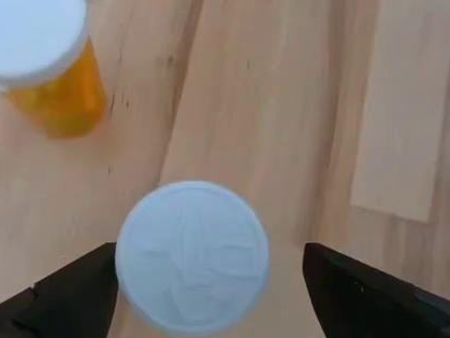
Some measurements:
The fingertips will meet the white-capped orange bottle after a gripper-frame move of 6.0 centimetres left, 6.2 centimetres up and 1.6 centimetres forward.
